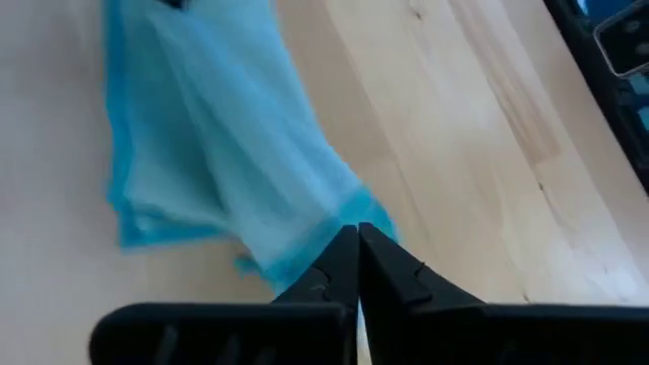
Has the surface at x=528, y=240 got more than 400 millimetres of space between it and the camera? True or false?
false

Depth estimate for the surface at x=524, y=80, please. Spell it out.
two hundred forty-six millimetres

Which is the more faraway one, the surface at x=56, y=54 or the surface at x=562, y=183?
the surface at x=562, y=183

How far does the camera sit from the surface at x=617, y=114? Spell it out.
two hundred fifty-six millimetres

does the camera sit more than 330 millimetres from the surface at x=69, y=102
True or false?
false

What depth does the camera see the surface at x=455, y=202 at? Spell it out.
two hundred five millimetres

